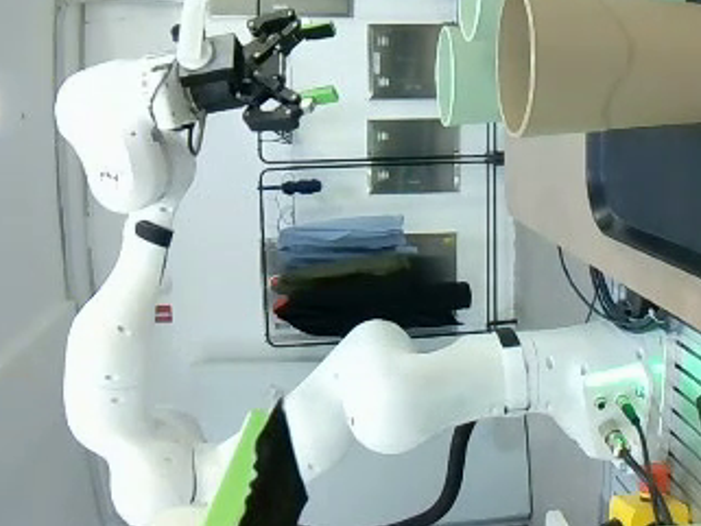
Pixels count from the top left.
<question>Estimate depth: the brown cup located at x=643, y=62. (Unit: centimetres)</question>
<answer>~38.4 centimetres.</answer>
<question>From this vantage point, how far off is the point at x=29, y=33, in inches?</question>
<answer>~143.6 inches.</answer>
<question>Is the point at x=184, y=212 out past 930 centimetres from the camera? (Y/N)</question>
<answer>N.</answer>
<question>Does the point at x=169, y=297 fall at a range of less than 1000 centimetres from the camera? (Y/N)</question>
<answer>Y.</answer>
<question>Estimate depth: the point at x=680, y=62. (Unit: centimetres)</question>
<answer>~38.7 centimetres.</answer>
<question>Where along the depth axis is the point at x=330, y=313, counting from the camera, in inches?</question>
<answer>~179.0 inches.</answer>
